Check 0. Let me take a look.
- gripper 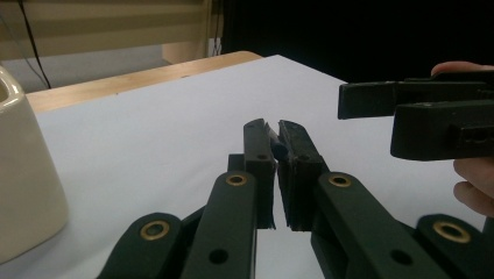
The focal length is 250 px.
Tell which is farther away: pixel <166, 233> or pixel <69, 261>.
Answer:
Pixel <69, 261>.
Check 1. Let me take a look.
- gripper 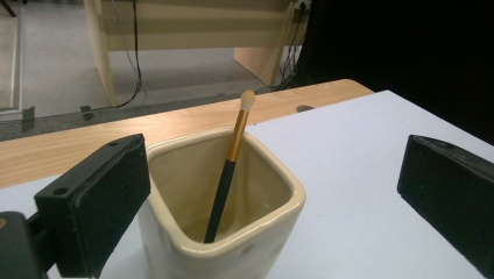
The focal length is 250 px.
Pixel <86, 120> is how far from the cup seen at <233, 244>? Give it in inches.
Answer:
Roughly 60.5in.
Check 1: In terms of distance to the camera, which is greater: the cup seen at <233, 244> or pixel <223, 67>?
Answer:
Pixel <223, 67>.
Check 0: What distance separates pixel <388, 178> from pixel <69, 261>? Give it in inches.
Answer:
Roughly 12.5in.
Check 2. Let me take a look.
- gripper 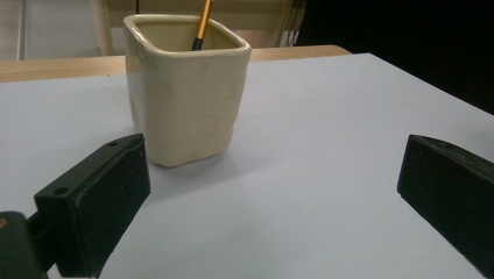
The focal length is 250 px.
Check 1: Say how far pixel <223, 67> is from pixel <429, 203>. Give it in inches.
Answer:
Roughly 86.4in.
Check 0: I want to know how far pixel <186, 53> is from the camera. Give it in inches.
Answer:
Roughly 78.8in.
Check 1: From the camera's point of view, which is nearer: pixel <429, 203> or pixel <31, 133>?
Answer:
Pixel <429, 203>.
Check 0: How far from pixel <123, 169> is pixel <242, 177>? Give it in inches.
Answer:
Roughly 8.4in.
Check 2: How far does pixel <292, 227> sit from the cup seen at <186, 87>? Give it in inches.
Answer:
Roughly 5.4in.
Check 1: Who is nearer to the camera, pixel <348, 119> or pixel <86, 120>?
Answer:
Pixel <348, 119>.
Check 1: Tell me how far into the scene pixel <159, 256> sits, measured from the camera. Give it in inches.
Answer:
Roughly 5.4in.
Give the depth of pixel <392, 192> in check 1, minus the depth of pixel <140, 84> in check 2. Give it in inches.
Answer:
5.5in.
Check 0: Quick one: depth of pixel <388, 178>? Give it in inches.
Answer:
Roughly 11.7in.
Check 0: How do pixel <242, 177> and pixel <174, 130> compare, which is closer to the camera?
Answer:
Pixel <242, 177>.
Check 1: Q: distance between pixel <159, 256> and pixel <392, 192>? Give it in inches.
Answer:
Roughly 11.7in.
